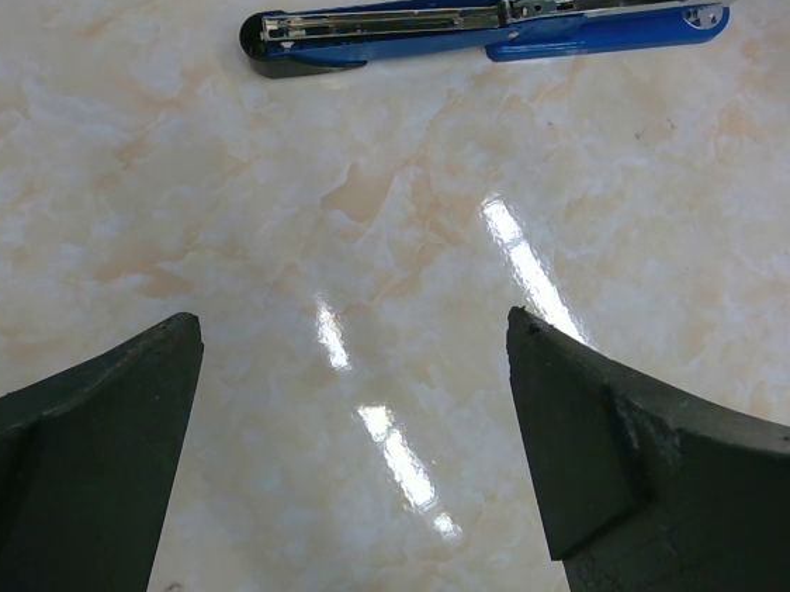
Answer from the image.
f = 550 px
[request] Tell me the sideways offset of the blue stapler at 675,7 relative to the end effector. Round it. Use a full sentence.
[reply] Measured left/right from the fingertips, the blue stapler at 675,7 sits 0.18 m to the right.
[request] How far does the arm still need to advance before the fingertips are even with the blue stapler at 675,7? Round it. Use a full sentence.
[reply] Counting only the direction the gripper points, the blue stapler at 675,7 is ahead of the jaw tips by 0.23 m.
